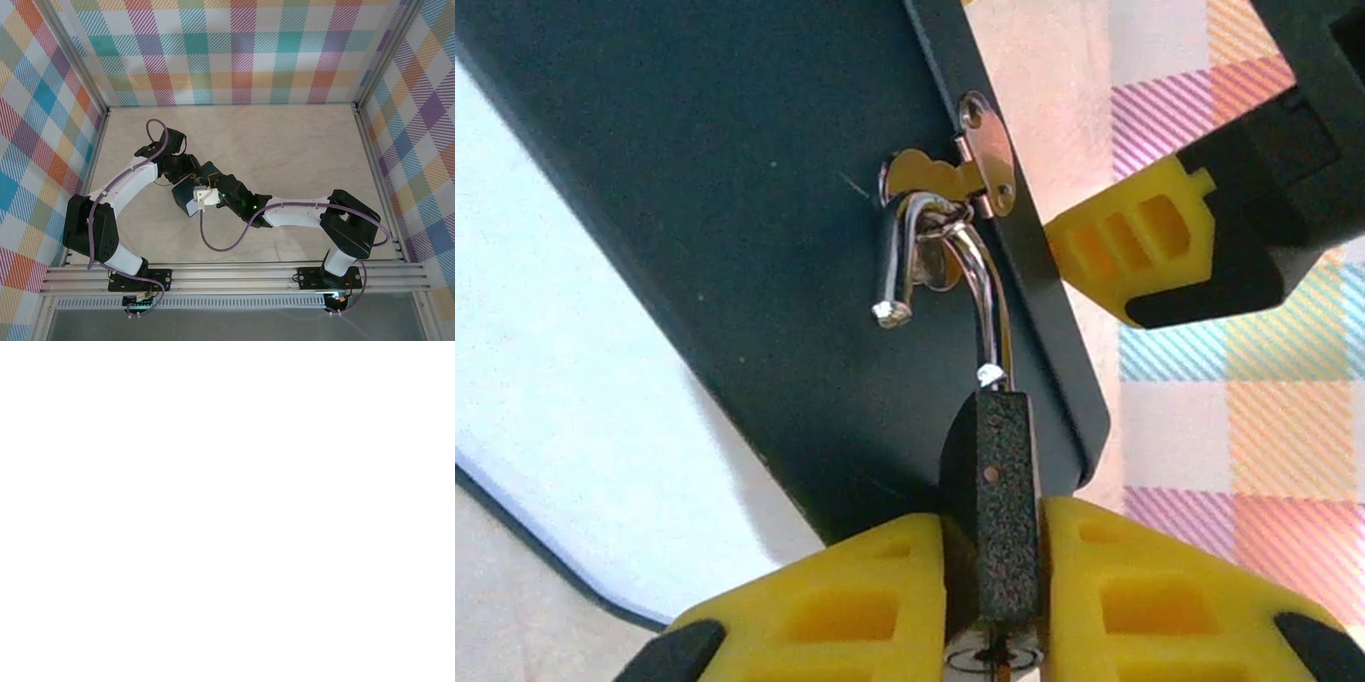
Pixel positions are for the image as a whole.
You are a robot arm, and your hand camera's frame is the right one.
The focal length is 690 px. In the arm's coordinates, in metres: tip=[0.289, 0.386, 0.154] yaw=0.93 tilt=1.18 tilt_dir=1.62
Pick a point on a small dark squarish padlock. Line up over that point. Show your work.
Small dark squarish padlock: at (994, 482)
Spot straight below the gripper: (465, 489)
Gap right in the picture: about -0.012 m (measured in the arm's xy plane; from this camera angle, the point appears right of the landing spot)
Gap up in the picture: about 0.010 m
Picture right, in the arm's axes = (cos(yaw), sin(yaw)) = (cos(0.93), sin(0.93)) = (0.598, 0.802)
Picture up, in the arm's axes = (-sin(yaw), cos(yaw)) = (-0.802, 0.598)
Move = gap right * picture right + gap up * picture up = -0.012 * (0.598, 0.802) + 0.010 * (-0.802, 0.598) = (-0.015, -0.004) m
New position = tip + move = (0.289, 0.386) + (-0.015, -0.004) = (0.274, 0.382) m
Distance to move = sqrt((-0.015)^2 + (-0.004)^2) = 0.016 m
Already lined up (within 0.02 m)? 0.016 < 0.02, so yes
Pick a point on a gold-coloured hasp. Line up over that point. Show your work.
Gold-coloured hasp: at (985, 158)
Spot straight below the gripper: (465, 489)
Gap right in the picture: about 0.013 m
Gap up in the picture: about 0.060 m
Picture right, in the arm's axes = (cos(yaw), sin(yaw)) = (cos(0.93), sin(0.93)) = (0.598, 0.802)
Picture up, in the arm's axes = (-sin(yaw), cos(yaw)) = (-0.802, 0.598)
Move = gap right * picture right + gap up * picture up = 0.013 * (0.598, 0.802) + 0.060 * (-0.802, 0.598) = (-0.040, 0.046) m
New position = tip + move = (0.289, 0.386) + (-0.040, 0.046) = (0.249, 0.432) m
Distance to move = sqrt((-0.040)^2 + 0.046^2) = 0.061 m
Already lined up (within 0.02 m)? 0.061 >= 0.02, so no
